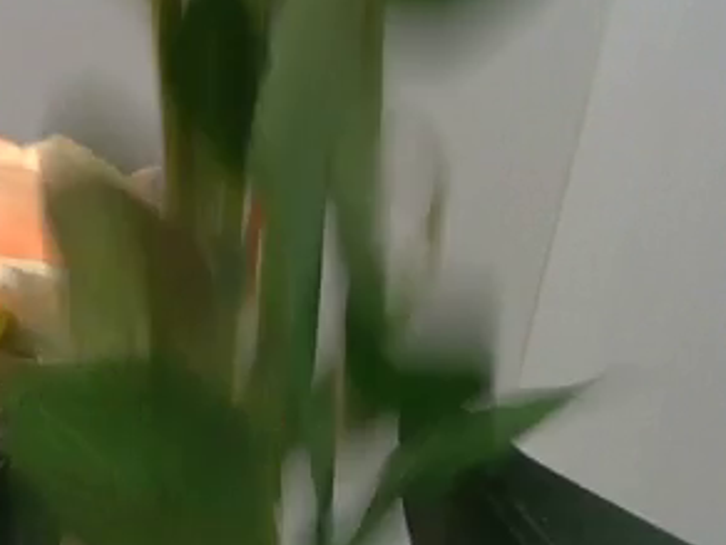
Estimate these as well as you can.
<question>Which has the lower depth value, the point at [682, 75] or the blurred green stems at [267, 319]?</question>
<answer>The blurred green stems at [267, 319] is closer.</answer>
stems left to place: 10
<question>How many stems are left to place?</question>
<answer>10 stems</answer>
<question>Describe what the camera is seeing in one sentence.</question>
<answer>A blurry close-up of green leaves and upright stems in front of a pale grey background, with something peach and cream coloured at the left edge.</answer>
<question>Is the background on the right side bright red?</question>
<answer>No, it's pale grey.</answer>
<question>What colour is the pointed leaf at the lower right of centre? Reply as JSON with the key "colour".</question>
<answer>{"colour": "green"}</answer>
